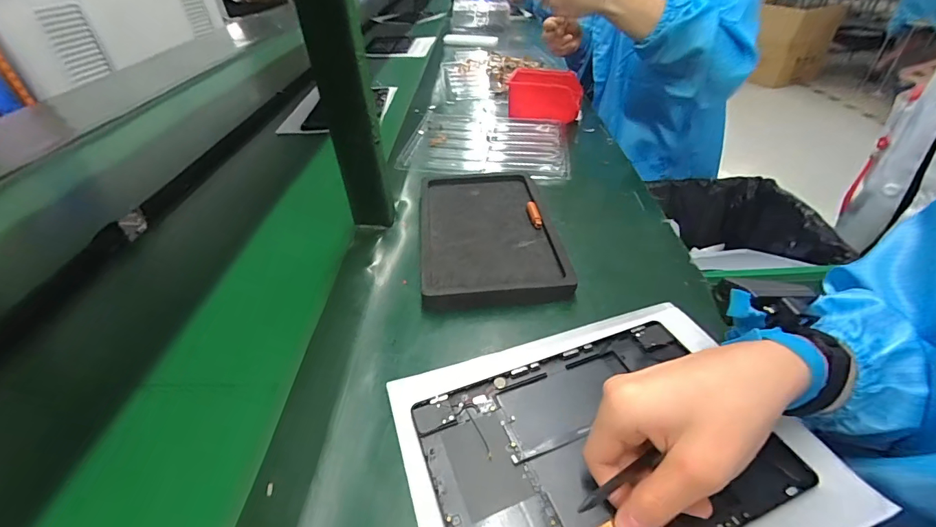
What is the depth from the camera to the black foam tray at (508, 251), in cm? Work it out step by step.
Edges: (420, 275), (576, 276)
Actual size parallel to the image plane ≈ 19.3 cm
Apparent size = √((576 - 420)² + (276 - 275)²) = 156 px
Focal length ≈ 410 px
Depth = focal length · actual size / apparent size = 410 · 19.3 / 156 = 50.7 cm
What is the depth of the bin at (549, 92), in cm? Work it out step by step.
Edges: (508, 95), (583, 95)
Actual size parallel to the image plane ≈ 14.7 cm
Apparent size = 583 - 508 = 75 px
Depth = focal length · actual size / apparent size = 410 · 14.7 / 75 = 80.4 cm
